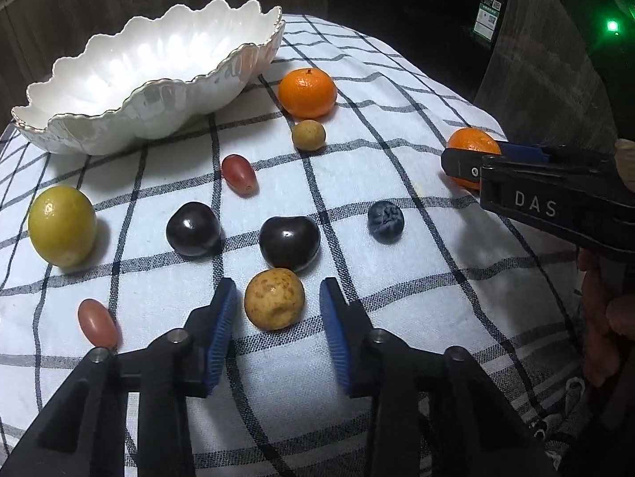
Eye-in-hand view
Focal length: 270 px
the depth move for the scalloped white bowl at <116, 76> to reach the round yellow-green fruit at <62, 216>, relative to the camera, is closer
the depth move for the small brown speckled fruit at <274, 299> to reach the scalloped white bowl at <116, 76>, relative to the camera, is farther
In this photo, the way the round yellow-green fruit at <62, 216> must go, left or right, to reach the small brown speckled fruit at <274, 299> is right.
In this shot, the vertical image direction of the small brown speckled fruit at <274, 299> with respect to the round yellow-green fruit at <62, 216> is down.
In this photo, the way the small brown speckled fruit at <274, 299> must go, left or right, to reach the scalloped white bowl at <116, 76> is left.
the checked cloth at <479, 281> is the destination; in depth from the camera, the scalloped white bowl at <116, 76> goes closer
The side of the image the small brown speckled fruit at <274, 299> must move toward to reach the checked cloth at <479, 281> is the right.
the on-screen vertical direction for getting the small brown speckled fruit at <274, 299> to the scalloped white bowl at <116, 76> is up
